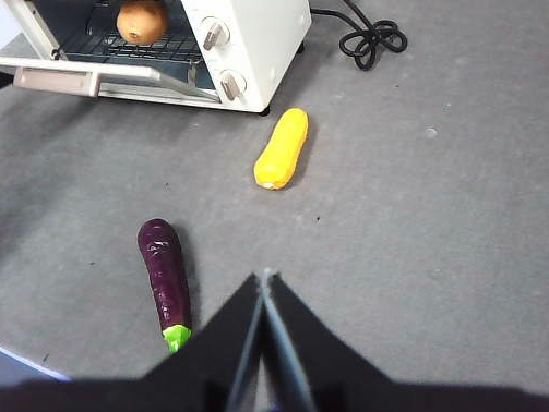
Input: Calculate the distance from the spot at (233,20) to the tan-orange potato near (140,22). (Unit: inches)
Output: 5.4
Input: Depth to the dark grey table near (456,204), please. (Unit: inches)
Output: 21.3
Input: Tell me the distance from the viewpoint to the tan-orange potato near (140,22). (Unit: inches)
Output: 24.0
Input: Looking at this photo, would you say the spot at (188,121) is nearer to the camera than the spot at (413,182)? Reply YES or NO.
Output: NO
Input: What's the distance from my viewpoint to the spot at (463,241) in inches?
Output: 20.2
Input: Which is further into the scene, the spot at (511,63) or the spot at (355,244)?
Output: spot at (511,63)
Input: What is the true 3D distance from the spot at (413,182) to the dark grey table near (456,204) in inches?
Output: 2.2
